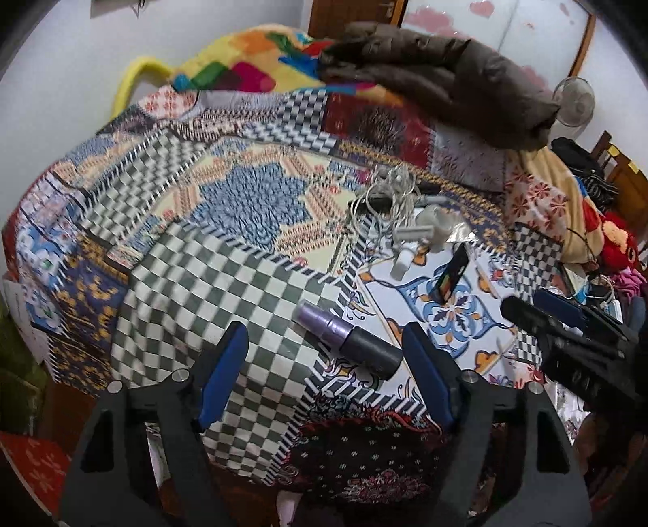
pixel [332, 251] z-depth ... 231 millimeters
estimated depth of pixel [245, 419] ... 184 millimeters
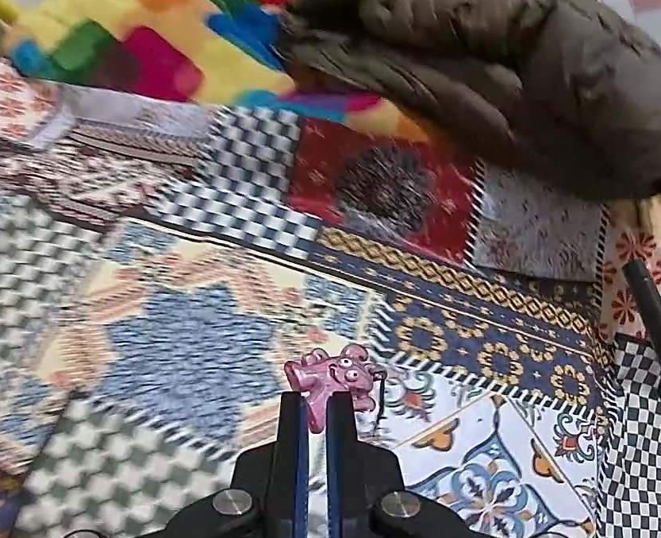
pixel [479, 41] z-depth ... 450 millimeters
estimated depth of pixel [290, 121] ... 509 millimeters
